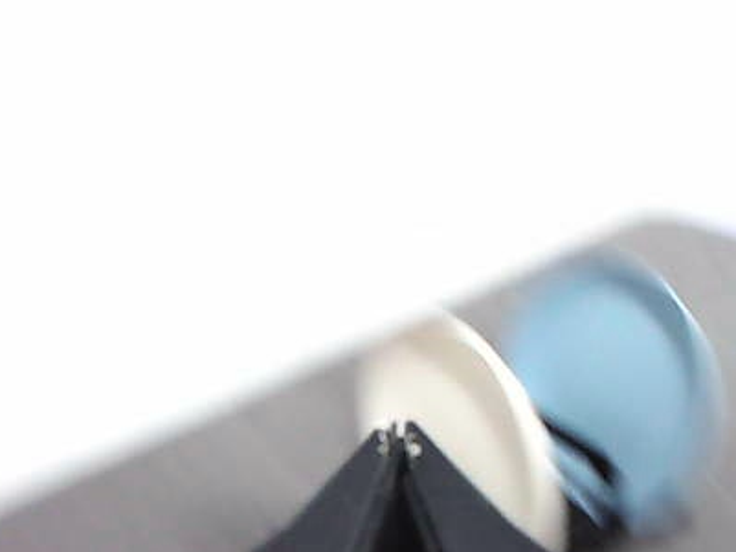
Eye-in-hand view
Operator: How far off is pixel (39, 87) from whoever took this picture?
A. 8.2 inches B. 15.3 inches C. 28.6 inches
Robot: C.
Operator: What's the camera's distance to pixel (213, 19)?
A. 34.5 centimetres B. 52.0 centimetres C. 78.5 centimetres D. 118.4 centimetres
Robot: C.
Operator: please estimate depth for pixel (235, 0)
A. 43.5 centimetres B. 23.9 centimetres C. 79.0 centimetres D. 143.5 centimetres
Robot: C.
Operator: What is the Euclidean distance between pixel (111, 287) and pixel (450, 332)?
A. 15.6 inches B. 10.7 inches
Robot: A.
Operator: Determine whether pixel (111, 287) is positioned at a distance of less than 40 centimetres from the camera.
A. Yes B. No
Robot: B.
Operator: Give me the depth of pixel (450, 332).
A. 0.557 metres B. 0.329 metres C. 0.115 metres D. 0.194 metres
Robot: A.
